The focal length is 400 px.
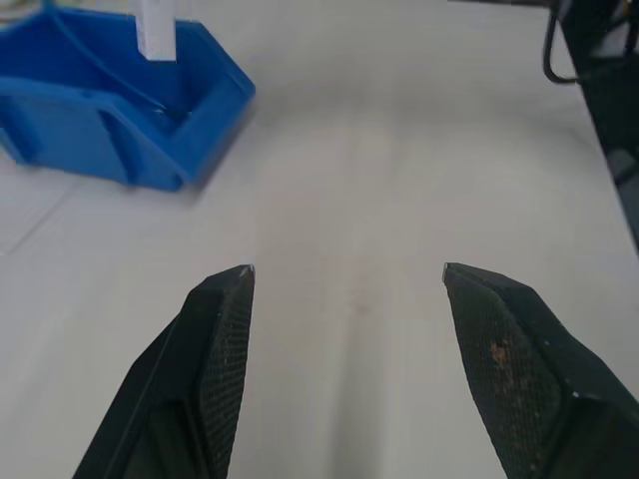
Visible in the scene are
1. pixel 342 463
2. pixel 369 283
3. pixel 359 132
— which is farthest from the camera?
pixel 359 132

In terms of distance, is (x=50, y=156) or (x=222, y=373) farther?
(x=50, y=156)

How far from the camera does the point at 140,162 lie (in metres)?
0.265

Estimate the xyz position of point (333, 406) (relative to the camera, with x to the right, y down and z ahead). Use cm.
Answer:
(0.7, 7.9, 18.8)

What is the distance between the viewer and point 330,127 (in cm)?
33.5

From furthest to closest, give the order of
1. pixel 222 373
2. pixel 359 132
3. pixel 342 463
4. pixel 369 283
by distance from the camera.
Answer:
pixel 359 132, pixel 369 283, pixel 342 463, pixel 222 373

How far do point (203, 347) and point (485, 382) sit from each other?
55mm

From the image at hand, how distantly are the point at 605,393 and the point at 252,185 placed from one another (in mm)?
256

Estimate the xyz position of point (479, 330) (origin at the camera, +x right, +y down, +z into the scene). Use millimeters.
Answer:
(33, 18, 81)

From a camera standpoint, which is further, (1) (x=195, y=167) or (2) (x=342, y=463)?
(1) (x=195, y=167)

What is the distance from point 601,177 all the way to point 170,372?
13.43 inches

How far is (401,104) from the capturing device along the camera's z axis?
361 millimetres

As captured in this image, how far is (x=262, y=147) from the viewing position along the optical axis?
0.316m

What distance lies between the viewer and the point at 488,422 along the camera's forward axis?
0.076m

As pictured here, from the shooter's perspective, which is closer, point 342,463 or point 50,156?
point 342,463

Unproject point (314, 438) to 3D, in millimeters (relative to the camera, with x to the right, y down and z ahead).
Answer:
(-2, 90, 179)

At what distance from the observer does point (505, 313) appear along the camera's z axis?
71 millimetres

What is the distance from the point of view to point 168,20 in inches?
8.92

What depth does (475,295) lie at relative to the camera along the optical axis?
0.271 ft

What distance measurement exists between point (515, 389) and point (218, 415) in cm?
5.1

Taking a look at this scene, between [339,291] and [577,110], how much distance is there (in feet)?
0.958

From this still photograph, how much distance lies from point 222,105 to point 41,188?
0.147m

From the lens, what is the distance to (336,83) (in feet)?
1.262
